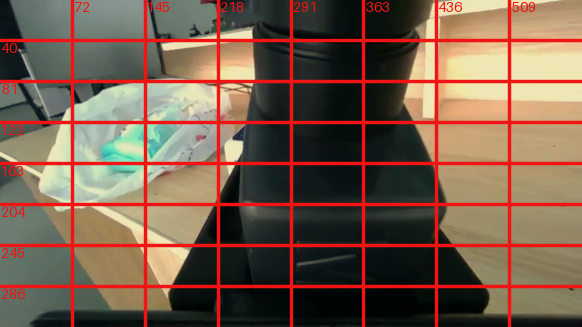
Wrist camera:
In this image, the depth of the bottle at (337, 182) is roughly 5.6 centimeters.
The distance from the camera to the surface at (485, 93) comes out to 50.8 centimeters.
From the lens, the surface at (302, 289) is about 6.8 centimeters away.
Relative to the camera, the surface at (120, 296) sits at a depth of 122.0 centimeters.
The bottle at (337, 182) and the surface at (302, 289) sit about 2.9 centimeters from each other.
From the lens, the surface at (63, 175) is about 44.9 centimeters away.
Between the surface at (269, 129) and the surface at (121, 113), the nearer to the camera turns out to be the surface at (269, 129).
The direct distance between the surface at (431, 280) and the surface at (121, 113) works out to 60.8 centimeters.
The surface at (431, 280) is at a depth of 7.2 centimeters.
